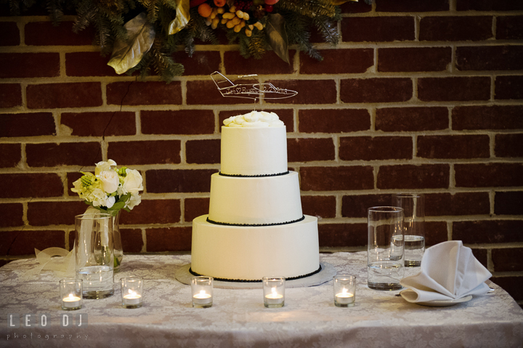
Question: Verify: the wire cake topper at <249, 88> has smaller depth from the camera than the three-tier wedding cake.
A) No
B) Yes
Answer: A

Question: Verify: the clear glass vase at <117, 241> has smaller depth from the camera than the folded white napkin.
A) No
B) Yes
Answer: A

Question: Verify: the flower arrangement at <110, 187> has smaller depth from the camera than the spot at pixel <165, 94>.
A) Yes
B) No
Answer: A

Question: Verify: the spot at pixel <96, 283> has smaller depth from the camera than the spot at pixel <289, 34>.
A) Yes
B) No
Answer: A

Question: How far is the spot at pixel <137, 102> from where the picture was taken?
A) 3.91 m
B) 2.01 m
C) 0.53 m
D) 1.03 m
Answer: B

Question: Based on this photo, what's the distance between the wire cake topper at <249, 88> and the clear glass vase at <117, 241>?
A) 0.57 m
B) 0.30 m
C) 0.16 m
D) 1.08 m
Answer: A

